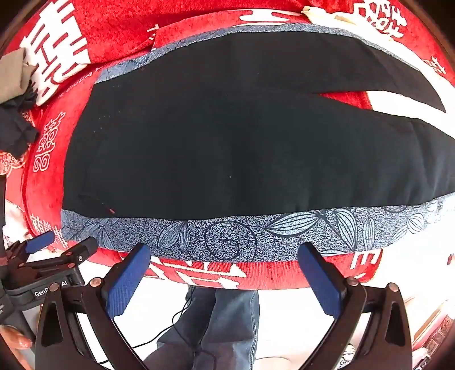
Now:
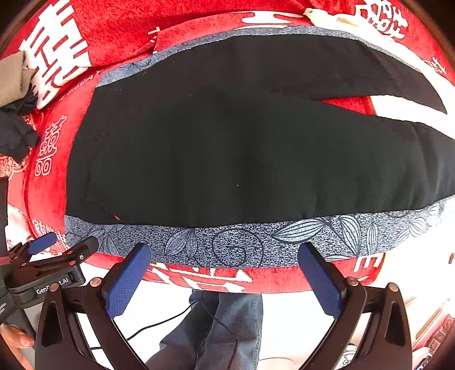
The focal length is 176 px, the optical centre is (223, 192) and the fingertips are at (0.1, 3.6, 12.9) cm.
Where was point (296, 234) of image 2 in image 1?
[290, 228]
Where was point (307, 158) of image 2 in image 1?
[301, 152]
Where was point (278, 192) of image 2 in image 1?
[271, 185]
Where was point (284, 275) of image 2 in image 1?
[279, 270]
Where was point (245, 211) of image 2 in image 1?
[238, 203]
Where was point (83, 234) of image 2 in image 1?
[79, 228]
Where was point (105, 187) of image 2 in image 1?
[102, 181]
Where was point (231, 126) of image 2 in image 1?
[227, 120]
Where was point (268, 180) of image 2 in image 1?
[261, 173]
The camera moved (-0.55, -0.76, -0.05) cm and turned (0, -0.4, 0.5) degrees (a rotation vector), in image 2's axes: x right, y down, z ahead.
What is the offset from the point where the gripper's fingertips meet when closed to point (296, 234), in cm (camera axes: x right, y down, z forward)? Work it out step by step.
In image 1: (290, 228)
Lens distortion: small
Corrected for the turn = (290, 228) rotated by (0, 0.4, -0.5) degrees = (292, 228)
Shift in y = 228 - 234 = -6 px, too small to triangulate
Depth: about 16.0 cm
Right of the camera: about 7.3 cm
Down from the camera: about 4.2 cm
From the fingertips = (right, down, depth) - fingertips = (7.3, 4.2, 16.0) - (0.1, 3.6, 12.9) = (7.2, 0.6, 3.1) cm
If I closed now, would that point be between the fingertips? no
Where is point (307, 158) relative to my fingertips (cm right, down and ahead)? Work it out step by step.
In image 1: (301, 152)
Lens distortion: small
Corrected for the turn = (301, 152) rotated by (0, 0.4, -0.5) degrees = (302, 151)
Shift in y = 151 - 158 = -7 px, too small to triangulate
Depth: about 16.0 cm
Right of the camera: about 8.4 cm
Down from the camera: about -3.4 cm
From the fingertips = (right, down, depth) - fingertips = (8.4, -3.4, 16.0) - (0.1, 3.6, 12.9) = (8.3, -7.0, 3.1) cm
If I closed now, would that point be between the fingertips? no
